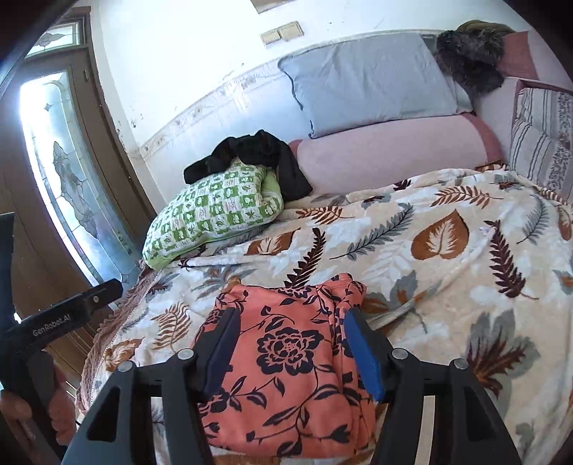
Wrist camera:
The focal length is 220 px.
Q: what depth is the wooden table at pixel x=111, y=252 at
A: I don't see any wooden table in this image.
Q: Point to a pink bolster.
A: x=387, y=150
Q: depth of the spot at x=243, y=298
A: Maybe 14.0 inches.
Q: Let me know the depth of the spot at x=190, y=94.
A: The camera is 30.8 inches from the spot at x=190, y=94.
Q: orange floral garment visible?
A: yes
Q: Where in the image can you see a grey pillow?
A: x=369, y=78
